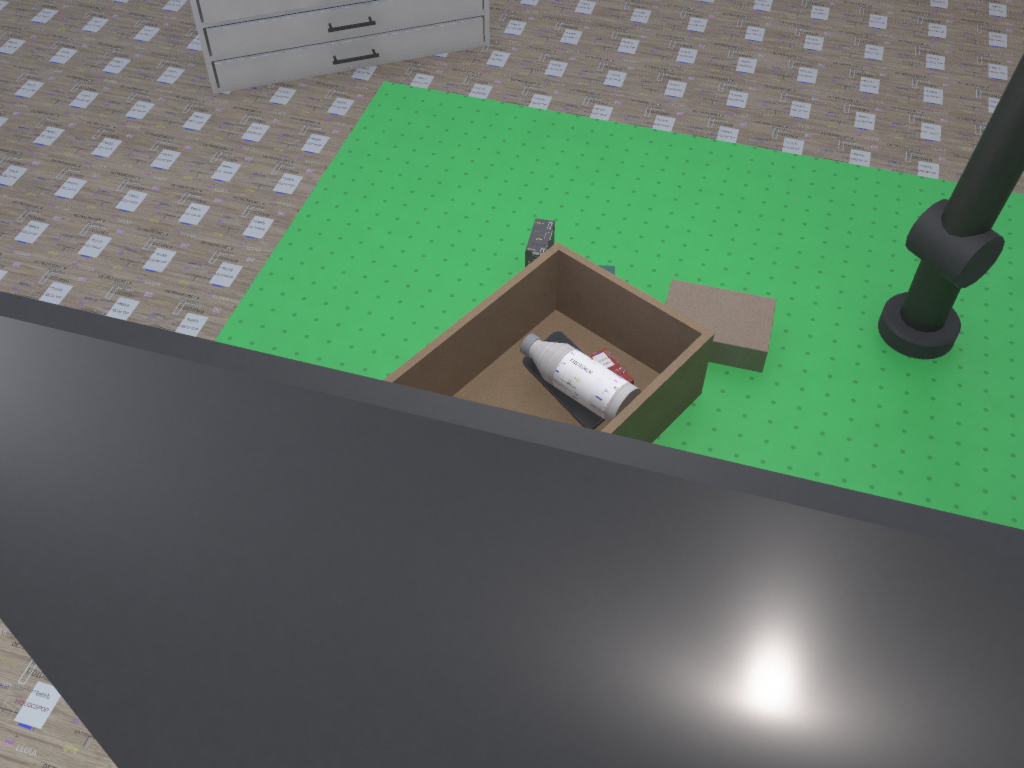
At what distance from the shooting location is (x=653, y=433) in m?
1.349

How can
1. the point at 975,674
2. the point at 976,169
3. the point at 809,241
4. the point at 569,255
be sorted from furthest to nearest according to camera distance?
1. the point at 809,241
2. the point at 569,255
3. the point at 976,169
4. the point at 975,674

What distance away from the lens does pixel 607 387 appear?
4.256 feet

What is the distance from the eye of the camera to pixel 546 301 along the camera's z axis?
148.2 centimetres

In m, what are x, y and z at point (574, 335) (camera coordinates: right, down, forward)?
(0.089, -0.069, 1.486)

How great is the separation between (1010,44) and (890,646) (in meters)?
3.026

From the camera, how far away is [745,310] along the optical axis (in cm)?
146.1

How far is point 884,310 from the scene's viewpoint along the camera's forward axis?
147.7 cm

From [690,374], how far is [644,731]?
559 mm

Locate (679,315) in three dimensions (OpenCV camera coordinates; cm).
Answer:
(21.6, -8.8, 134.9)

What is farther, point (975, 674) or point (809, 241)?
point (809, 241)

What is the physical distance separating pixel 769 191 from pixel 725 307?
33.1 centimetres

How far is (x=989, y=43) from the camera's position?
10.365ft

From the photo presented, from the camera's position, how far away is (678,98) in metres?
2.975

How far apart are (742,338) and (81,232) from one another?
6.063 feet

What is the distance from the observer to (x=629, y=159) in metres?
1.749

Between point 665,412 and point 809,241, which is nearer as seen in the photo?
point 665,412
